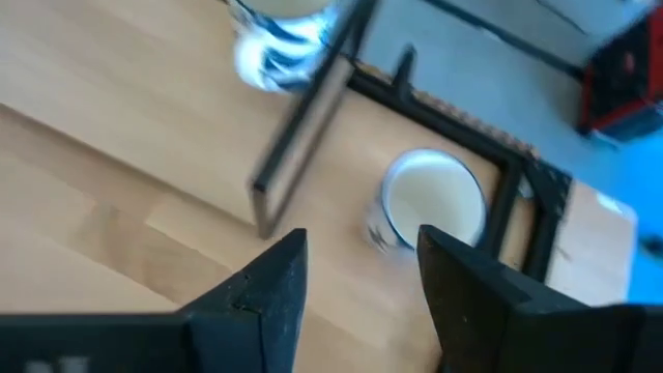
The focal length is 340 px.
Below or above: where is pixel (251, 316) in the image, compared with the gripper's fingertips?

below

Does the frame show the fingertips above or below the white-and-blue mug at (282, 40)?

below

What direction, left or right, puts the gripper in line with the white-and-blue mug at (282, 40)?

left

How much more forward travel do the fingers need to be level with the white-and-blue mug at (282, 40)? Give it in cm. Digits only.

20.5

